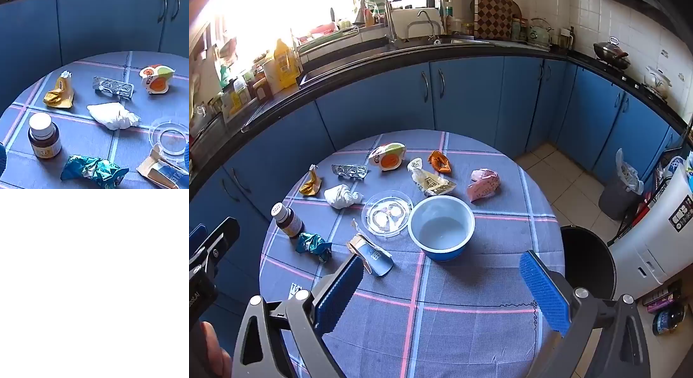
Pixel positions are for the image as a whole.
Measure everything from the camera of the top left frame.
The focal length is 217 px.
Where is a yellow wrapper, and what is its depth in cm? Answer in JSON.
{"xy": [59, 92], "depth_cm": 38.7}
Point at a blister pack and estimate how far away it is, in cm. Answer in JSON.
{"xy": [113, 85], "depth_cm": 38.7}
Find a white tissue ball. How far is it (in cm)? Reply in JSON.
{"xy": [111, 116], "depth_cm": 33.5}
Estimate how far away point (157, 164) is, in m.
0.286
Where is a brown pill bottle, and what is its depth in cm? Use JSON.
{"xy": [45, 135], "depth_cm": 27.0}
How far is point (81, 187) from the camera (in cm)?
26.9
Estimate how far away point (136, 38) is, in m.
0.671
